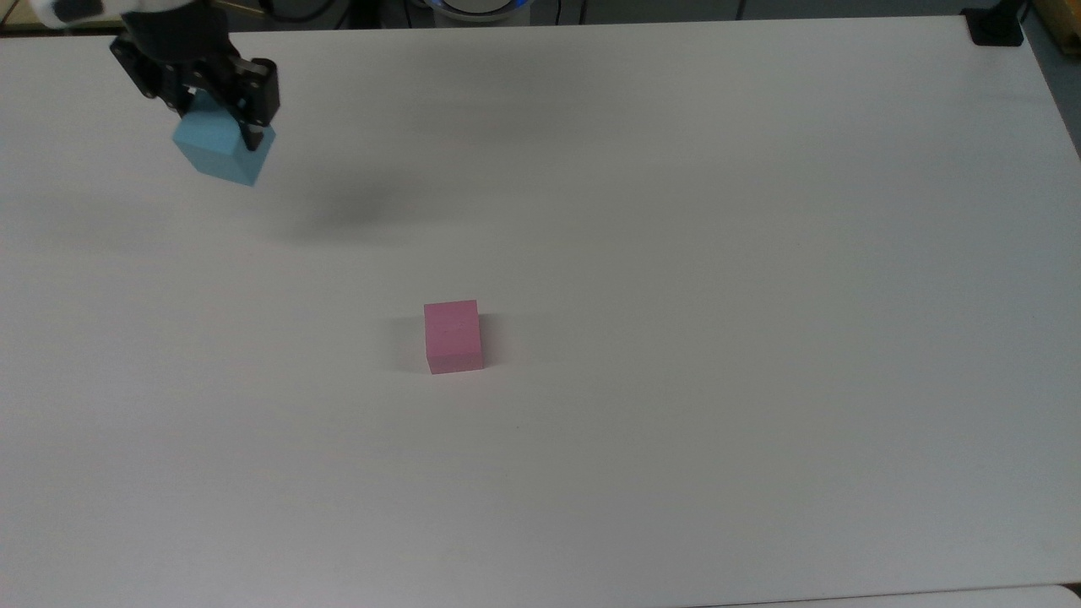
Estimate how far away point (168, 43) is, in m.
0.574
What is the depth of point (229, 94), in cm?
65.7
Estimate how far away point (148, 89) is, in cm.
66.7
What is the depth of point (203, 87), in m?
0.638
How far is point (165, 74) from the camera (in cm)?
63.3
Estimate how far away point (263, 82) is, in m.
0.625
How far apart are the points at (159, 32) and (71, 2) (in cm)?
6.0
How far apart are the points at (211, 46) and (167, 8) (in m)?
0.042
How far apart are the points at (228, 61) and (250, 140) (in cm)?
9.6
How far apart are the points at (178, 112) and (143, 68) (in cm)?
4.8
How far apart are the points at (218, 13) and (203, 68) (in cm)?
5.4
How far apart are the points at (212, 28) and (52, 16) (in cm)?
10.7
